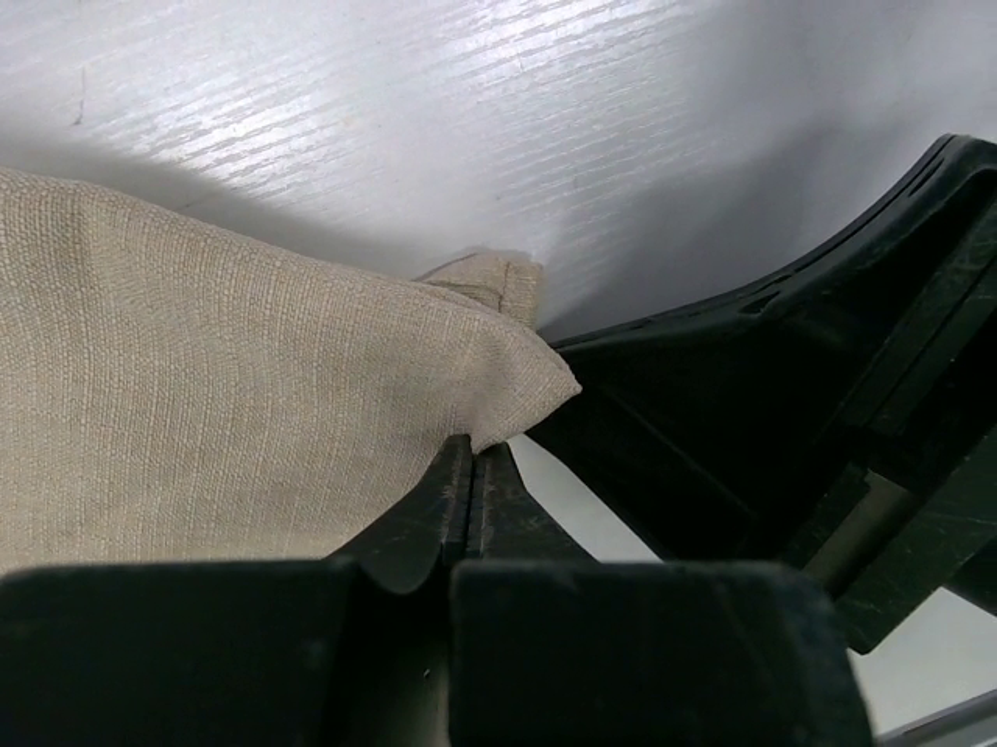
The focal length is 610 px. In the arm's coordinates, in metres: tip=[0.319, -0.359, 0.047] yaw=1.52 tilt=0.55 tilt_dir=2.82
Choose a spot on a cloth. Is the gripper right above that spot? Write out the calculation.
Cloth: pixel (220, 396)
Going straight down, the gripper lands at: (474, 430)
Offset right in the image ~ -0.064 m
Offset up in the image ~ 0.011 m
Image right, in the arm's axes = (cos(yaw), sin(yaw)) = (cos(1.52), sin(1.52)) = (0.051, 0.999)
Image up, in the arm's axes = (-sin(yaw), cos(yaw)) = (-0.999, 0.051)
Move = offset right * image right + offset up * image up = -0.064 * (0.051, 0.999) + 0.011 * (-0.999, 0.051) = (-0.014, -0.063) m
Target = tip + move = (0.319, -0.359) + (-0.014, -0.063) = (0.305, -0.422) m
Distance to move = sqrt((-0.014)**2 + (-0.063)**2) = 0.065 m
Lined up (within 0.02 m)? 0.065 >= 0.02, so no
